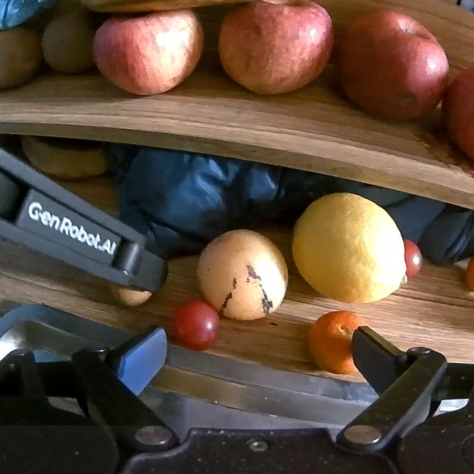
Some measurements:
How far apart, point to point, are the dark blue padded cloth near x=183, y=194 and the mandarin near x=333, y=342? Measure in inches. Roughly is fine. about 4 inches
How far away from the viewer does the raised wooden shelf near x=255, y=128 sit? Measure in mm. about 182 millimeters
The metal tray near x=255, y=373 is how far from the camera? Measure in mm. about 159 millimeters
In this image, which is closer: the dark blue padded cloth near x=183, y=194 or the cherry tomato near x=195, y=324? the cherry tomato
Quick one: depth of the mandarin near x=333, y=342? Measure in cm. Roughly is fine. about 16 centimeters
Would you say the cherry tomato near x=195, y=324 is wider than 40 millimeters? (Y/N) N
